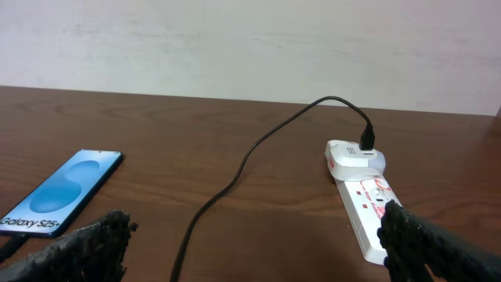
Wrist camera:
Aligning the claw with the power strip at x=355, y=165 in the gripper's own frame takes 5.6 inches right and 3.9 inches down.
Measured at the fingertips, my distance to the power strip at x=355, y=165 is 11.1 inches.
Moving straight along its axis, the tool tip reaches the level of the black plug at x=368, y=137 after 9.7 inches.
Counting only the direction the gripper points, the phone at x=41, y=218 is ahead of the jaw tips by 5.9 inches.
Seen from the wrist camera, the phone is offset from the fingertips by 9.3 inches left.
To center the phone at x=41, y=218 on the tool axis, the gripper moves 9.3 inches left and 5.0 inches down.
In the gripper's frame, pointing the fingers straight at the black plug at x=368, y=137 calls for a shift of 6.4 inches right and 2.7 inches down.
